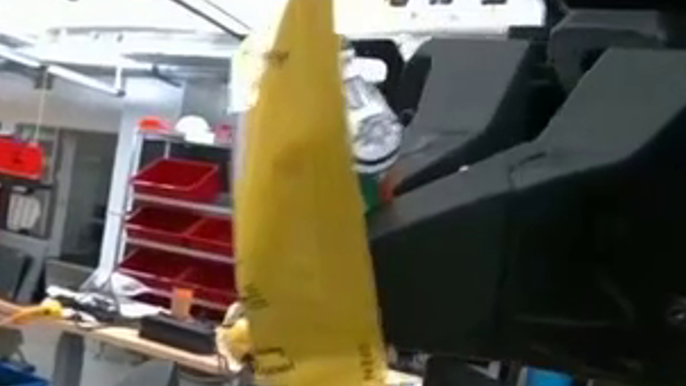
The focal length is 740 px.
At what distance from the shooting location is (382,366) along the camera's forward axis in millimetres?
99

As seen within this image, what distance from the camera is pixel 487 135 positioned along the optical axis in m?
0.139

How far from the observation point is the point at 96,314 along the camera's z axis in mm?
2495

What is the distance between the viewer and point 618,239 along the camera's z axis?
0.438 feet

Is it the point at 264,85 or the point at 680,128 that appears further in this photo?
the point at 680,128

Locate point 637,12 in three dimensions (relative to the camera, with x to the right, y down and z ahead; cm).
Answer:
(5.9, -3.6, 16.4)

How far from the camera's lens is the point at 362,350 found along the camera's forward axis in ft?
0.322

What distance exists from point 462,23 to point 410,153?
4468 millimetres

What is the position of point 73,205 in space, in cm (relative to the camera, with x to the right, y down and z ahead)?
(-200.0, 8.6, 525.7)

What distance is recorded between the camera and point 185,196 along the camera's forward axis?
518.7cm

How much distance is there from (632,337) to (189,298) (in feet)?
9.262

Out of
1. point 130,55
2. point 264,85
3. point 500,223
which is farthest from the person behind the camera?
point 130,55

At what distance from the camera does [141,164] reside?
5.344 meters

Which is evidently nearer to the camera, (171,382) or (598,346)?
(171,382)

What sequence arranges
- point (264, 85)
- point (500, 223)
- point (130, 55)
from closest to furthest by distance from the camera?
point (264, 85), point (500, 223), point (130, 55)

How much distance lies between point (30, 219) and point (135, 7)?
251.1 centimetres

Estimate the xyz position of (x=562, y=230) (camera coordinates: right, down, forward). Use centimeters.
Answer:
(3.5, 0.6, 12.5)

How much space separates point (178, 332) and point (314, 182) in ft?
7.606

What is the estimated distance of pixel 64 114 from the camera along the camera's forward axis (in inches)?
210.04

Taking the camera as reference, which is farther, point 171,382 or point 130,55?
point 130,55

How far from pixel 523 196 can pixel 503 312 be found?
0.061 ft

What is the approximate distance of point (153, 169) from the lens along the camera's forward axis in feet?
17.537

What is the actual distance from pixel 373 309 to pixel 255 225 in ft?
0.062
